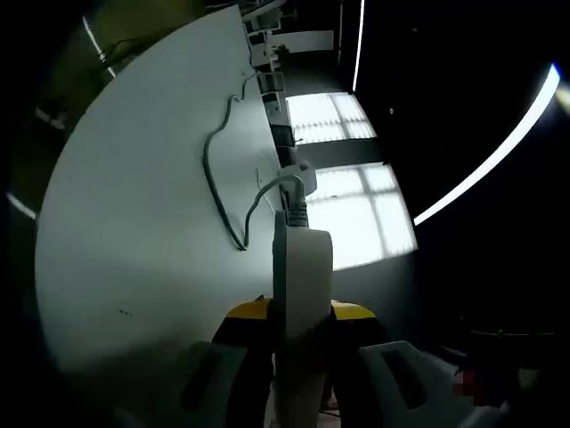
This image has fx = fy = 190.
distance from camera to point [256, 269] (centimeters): 37.7
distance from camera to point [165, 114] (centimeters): 12.7
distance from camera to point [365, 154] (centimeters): 330.0
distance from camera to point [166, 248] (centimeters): 12.4
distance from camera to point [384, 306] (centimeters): 245.8
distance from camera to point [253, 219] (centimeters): 42.8
